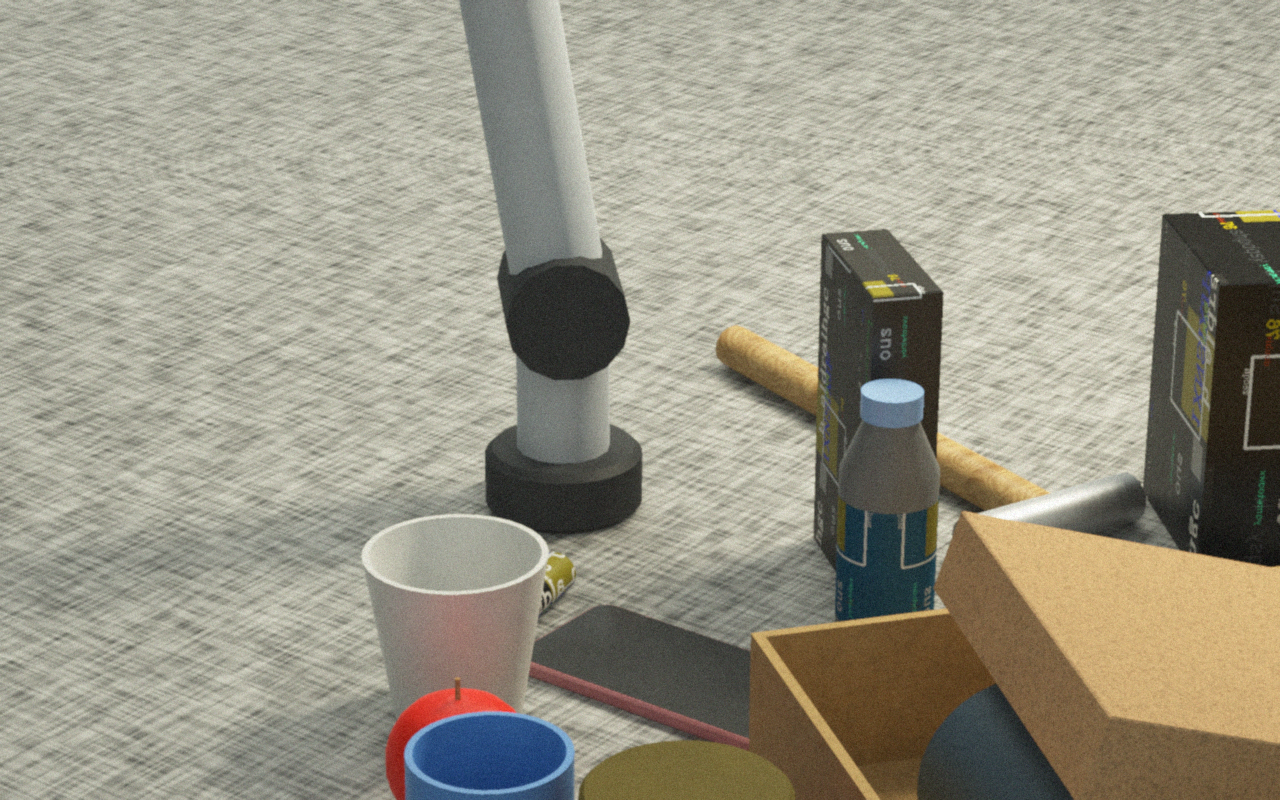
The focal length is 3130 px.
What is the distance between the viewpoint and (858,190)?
7.178ft

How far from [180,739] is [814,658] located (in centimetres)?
29.9

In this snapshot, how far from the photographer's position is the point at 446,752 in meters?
1.240

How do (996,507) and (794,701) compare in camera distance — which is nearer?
(794,701)

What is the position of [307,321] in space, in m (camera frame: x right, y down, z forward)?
(-0.207, -0.049, 1.950)

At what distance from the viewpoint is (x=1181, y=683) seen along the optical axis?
4.068 feet

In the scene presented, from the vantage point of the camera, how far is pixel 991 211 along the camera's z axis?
2147 mm

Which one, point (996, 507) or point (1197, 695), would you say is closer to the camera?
point (1197, 695)

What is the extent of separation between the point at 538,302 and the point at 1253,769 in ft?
1.739

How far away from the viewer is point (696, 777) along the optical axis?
1.185 m

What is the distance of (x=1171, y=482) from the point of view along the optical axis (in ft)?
5.427

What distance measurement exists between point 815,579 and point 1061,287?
46.7 cm

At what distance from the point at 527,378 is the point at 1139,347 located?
1.475 ft

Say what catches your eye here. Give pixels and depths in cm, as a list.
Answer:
- cup (456, 621): 141.7 cm

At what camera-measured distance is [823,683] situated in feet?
4.606

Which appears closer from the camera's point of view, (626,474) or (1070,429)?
(626,474)

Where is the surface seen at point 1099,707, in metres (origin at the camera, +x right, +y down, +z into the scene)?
(0.176, 0.118, 1.198)

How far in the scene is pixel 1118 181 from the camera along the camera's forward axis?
7.244 ft
